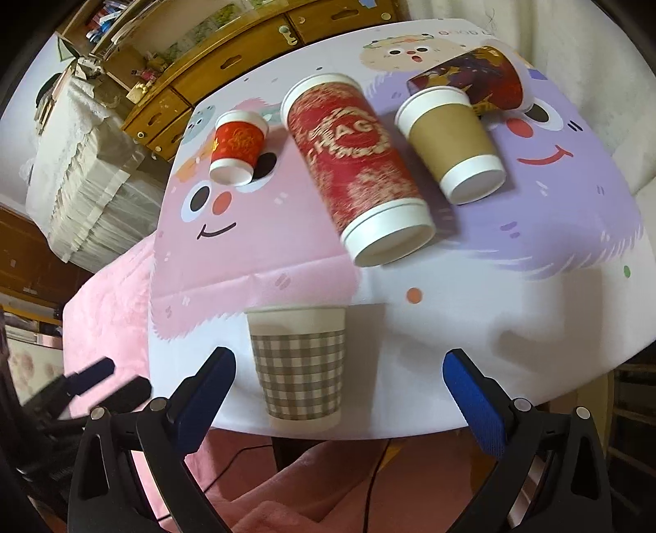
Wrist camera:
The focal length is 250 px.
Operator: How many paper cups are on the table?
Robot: Five cups
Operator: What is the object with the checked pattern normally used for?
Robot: It is normally used for holding a drink.
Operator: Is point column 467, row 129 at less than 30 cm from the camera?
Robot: yep
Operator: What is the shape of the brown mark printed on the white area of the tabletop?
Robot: A round dot
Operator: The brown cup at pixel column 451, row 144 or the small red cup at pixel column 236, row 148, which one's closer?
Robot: brown cup
